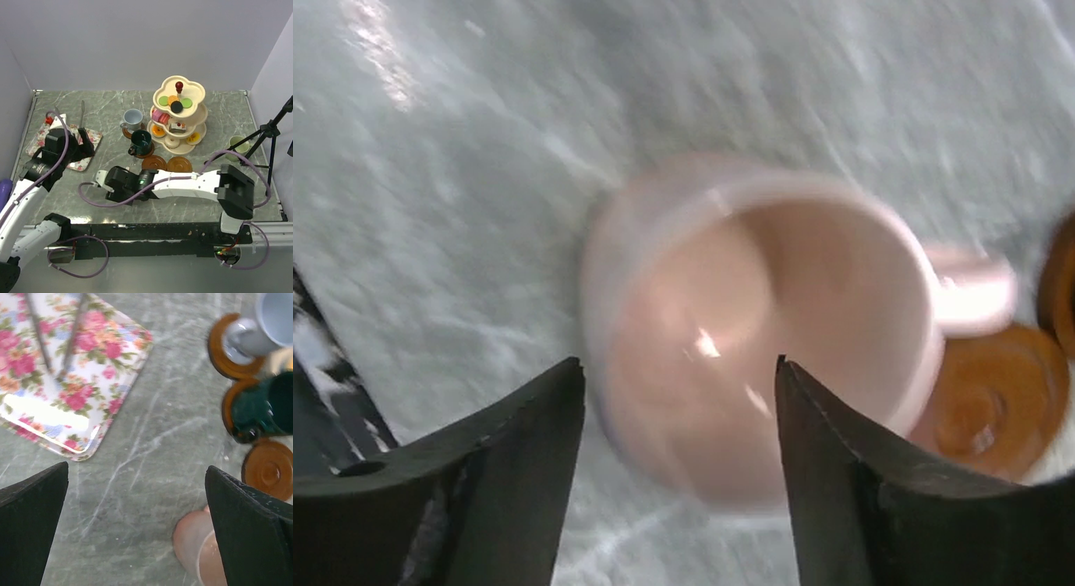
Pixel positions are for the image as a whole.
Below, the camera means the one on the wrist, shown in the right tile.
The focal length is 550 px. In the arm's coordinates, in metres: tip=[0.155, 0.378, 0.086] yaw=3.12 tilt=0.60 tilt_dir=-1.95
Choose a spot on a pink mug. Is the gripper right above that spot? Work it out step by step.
Pink mug: at (743, 306)
Going straight down, the gripper lands at: (651, 312)
Gap right in the image ≈ 0.036 m
Gap up in the image ≈ -0.001 m
Image right, in the arm's axes = (cos(yaw), sin(yaw)) = (cos(3.12), sin(3.12)) = (-1.000, 0.022)
Image up, in the arm's axes = (-sin(yaw), cos(yaw)) = (-0.022, -1.000)
Move = gap right × image right + gap up × image up = 0.036 × (-1.000, 0.022) + (-0.001) × (-0.022, -1.000) = (-0.036, 0.002) m
Goal = tip + move = (0.155, 0.378) + (-0.036, 0.002) = (0.119, 0.380) m
Length of the move = √((-0.036)² + 0.002²) = 0.036 m
Lined up (within 0.02 m)? 0.036 ≥ 0.02, so no
